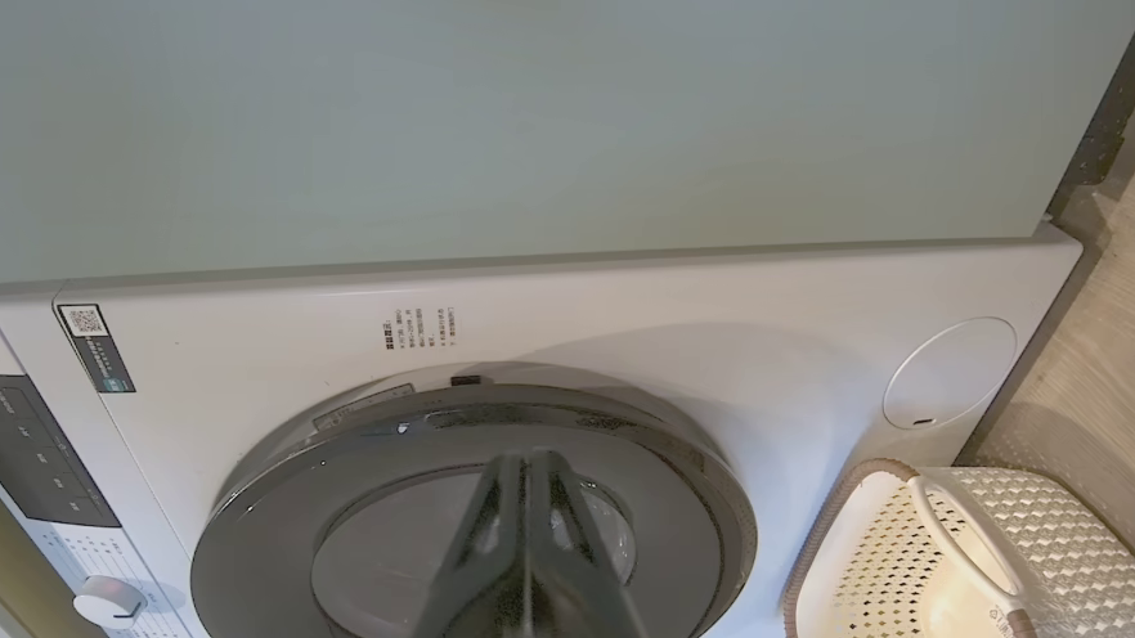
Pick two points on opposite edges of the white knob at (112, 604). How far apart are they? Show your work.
Real span ≈ 5.0 cm
Endpoints: (80, 588), (138, 617)
Span in the image = √((138 - 80)² + (617 - 588)²) = 65 px
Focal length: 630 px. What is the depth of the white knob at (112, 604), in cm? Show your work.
Depth = focal length × real span / span in the image = 630 × 5.0 / 65 = 48.5 cm
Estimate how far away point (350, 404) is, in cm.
39.3
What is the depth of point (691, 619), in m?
0.596
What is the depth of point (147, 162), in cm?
30.2
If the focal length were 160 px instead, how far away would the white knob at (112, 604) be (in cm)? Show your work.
Depth = focal length × real span / span in the image = 160 × 5.0 / 65 = 12.3 cm
